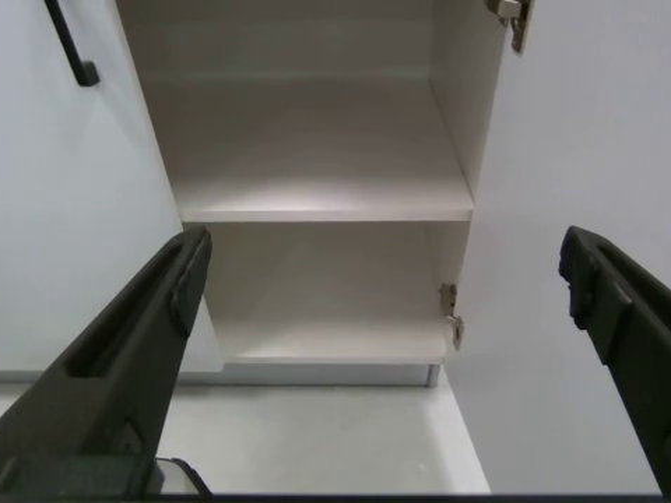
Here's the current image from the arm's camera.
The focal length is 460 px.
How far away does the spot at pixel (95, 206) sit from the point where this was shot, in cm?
55.6 centimeters
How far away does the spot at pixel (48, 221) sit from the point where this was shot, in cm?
57.7 centimeters
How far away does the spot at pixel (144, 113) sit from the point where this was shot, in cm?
48.1 centimeters
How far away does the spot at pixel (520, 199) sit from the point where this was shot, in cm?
43.1 centimeters
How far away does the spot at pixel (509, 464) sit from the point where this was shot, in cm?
51.0 centimeters
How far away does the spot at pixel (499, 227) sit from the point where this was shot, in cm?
48.4 centimeters
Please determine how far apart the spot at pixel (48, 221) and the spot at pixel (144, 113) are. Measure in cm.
21.1 centimeters
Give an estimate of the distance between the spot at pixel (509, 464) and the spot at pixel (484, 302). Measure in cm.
18.5 centimeters
